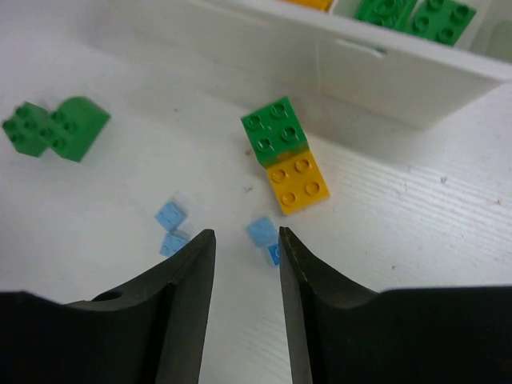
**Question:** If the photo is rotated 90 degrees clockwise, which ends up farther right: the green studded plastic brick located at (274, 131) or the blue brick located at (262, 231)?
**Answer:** the green studded plastic brick

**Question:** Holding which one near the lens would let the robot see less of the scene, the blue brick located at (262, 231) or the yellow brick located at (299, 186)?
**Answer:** the yellow brick

